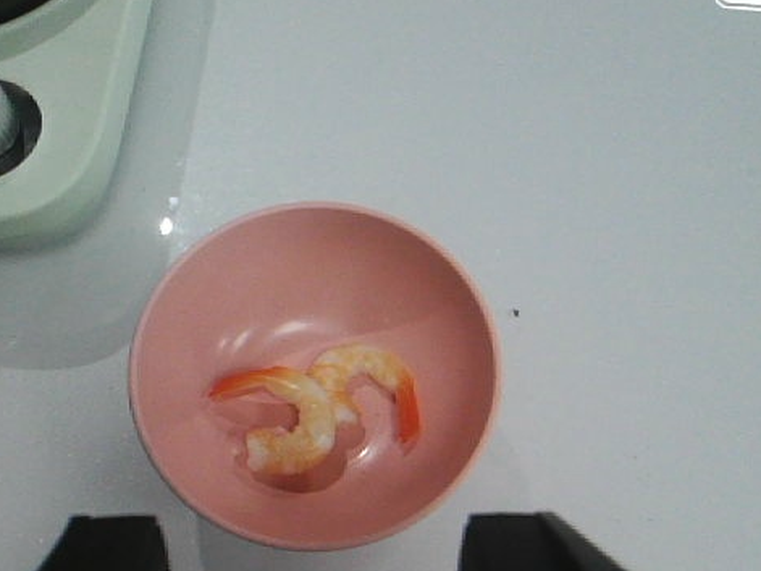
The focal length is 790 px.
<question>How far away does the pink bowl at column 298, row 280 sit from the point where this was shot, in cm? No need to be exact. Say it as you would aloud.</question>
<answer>Thirty-four centimetres.</answer>
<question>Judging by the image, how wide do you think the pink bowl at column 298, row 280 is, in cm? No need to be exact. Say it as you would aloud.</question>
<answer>Thirteen centimetres.</answer>
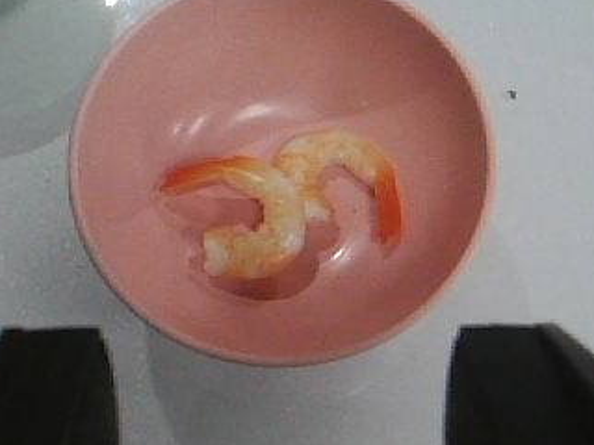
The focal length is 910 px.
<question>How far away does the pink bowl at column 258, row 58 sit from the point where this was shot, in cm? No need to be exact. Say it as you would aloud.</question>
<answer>Thirty-four centimetres.</answer>
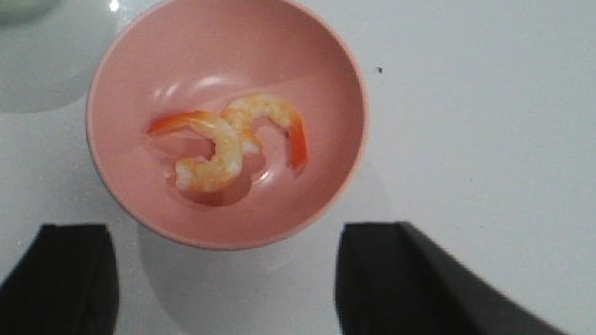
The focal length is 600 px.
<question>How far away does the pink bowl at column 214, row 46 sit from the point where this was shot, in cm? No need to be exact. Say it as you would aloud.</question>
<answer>Thirty-four centimetres.</answer>
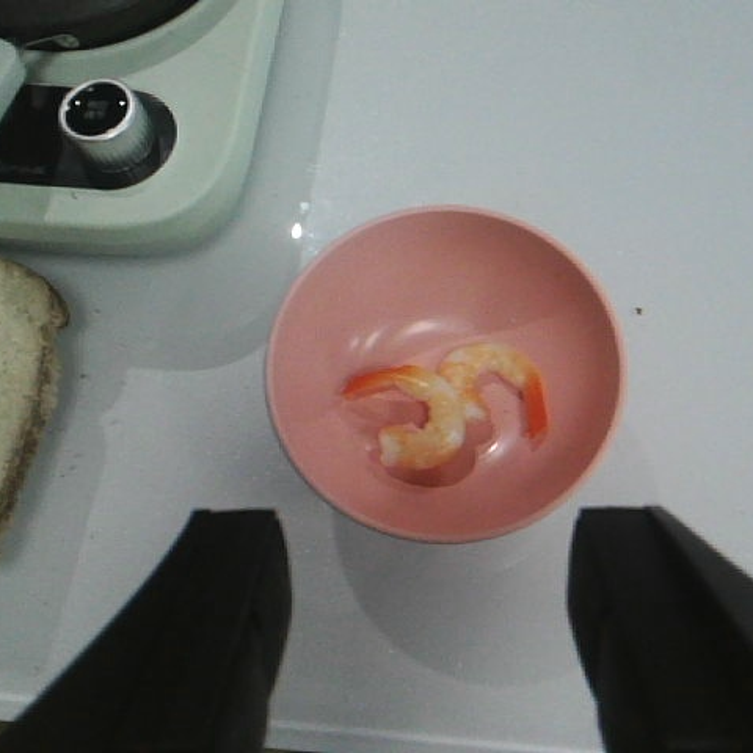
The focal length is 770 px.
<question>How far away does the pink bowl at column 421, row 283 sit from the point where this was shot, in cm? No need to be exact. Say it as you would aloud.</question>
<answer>Thirty-four centimetres.</answer>
